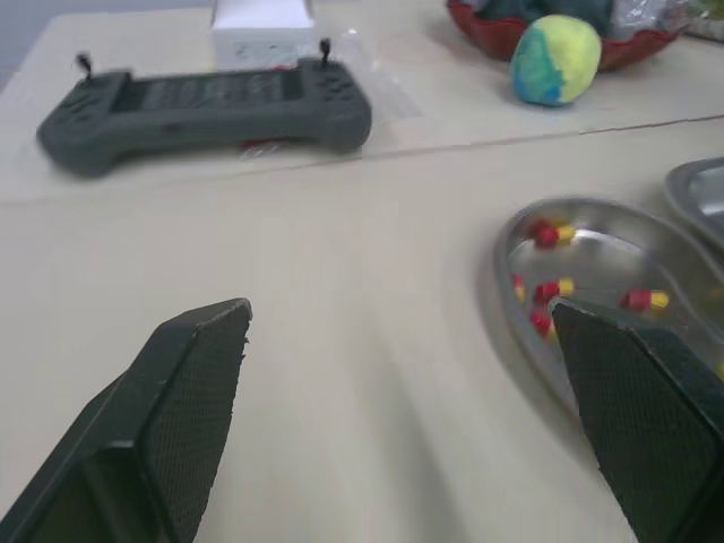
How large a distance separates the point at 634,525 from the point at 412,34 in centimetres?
54.7

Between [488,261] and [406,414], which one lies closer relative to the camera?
[406,414]

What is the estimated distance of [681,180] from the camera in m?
0.26

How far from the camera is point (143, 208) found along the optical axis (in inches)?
10.84

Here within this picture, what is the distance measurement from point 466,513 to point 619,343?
0.10 meters

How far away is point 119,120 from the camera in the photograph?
0.929ft

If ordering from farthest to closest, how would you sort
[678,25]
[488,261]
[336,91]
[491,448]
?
[678,25], [336,91], [488,261], [491,448]

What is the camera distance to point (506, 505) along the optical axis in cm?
15.2

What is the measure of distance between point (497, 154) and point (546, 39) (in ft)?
0.36

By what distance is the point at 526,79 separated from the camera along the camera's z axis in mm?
368

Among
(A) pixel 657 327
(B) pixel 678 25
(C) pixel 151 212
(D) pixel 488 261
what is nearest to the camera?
(A) pixel 657 327

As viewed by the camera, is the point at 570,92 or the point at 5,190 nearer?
the point at 5,190

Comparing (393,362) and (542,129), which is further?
(542,129)

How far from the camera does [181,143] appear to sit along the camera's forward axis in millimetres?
299

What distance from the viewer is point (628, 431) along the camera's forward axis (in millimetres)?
73

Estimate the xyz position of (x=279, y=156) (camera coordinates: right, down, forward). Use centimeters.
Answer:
(-6.0, -8.5, 32.0)

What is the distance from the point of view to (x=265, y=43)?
1.181 ft

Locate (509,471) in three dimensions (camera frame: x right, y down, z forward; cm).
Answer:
(5.3, 7.1, 16.0)

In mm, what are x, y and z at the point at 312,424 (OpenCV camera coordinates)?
(-20, 58, 172)

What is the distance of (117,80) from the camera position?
0.32 meters

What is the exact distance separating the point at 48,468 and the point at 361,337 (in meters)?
0.15

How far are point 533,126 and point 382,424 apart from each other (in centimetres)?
28.9

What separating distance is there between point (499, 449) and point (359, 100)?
234 millimetres
